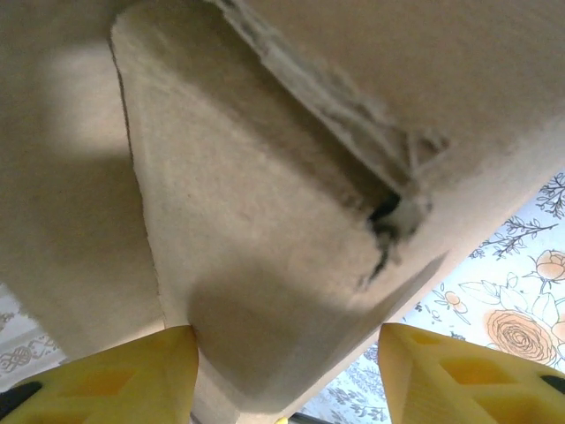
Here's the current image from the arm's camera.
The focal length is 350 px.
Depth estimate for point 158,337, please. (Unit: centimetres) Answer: 8.2 cm
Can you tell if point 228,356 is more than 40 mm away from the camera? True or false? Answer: true
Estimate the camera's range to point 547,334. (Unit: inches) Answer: 7.7 in
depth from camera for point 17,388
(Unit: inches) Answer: 2.5 in
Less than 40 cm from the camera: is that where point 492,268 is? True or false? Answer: true
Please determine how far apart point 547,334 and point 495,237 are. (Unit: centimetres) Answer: 6.2 cm
